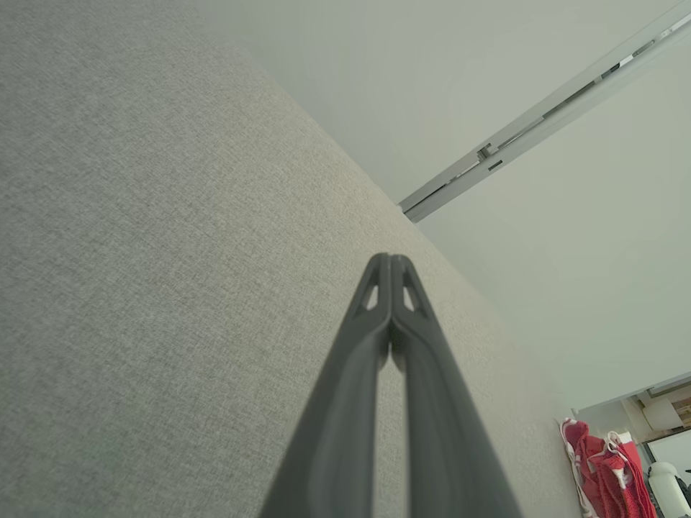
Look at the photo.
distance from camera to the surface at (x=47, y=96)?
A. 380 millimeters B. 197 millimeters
B. 197 millimeters
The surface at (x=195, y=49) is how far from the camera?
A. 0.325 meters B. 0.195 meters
A. 0.325 meters
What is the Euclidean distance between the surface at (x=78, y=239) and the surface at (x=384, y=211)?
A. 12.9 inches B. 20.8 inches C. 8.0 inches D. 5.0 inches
A. 12.9 inches
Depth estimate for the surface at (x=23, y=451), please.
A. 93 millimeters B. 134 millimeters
B. 134 millimeters
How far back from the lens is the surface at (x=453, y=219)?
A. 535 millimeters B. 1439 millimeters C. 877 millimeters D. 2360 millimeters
C. 877 millimeters
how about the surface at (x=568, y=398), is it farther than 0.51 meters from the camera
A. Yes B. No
A. Yes
